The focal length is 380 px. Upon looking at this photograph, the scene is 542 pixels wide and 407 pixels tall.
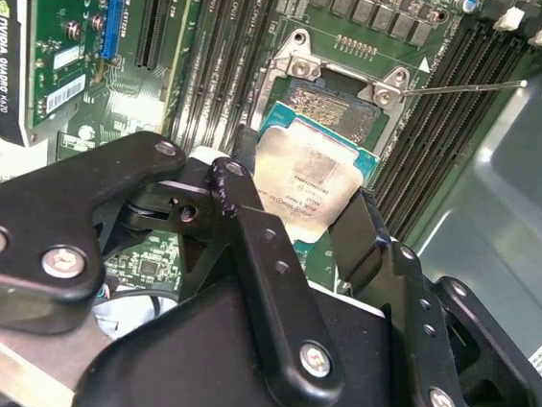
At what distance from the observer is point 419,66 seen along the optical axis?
0.194 metres

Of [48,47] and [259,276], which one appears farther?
[48,47]

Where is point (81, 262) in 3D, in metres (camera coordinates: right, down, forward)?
(-0.031, 0.010, 0.062)

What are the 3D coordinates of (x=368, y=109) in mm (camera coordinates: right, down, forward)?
(53, -50, 203)

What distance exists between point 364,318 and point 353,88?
0.142 metres

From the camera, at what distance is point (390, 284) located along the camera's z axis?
0.338 feet

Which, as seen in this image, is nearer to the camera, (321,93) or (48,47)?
(48,47)

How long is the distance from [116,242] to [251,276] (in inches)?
1.59

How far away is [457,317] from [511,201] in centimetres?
11.5

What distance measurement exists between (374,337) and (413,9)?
0.533 ft

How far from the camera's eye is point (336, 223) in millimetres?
150

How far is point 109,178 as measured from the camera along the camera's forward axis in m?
0.084

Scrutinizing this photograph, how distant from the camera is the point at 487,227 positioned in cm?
20.0

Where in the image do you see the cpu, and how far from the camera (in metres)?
(310, 181), 0.142 metres

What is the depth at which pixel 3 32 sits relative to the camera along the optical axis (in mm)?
117

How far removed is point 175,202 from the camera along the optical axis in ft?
0.332

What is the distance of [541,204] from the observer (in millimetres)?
174

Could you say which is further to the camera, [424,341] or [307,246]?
[307,246]
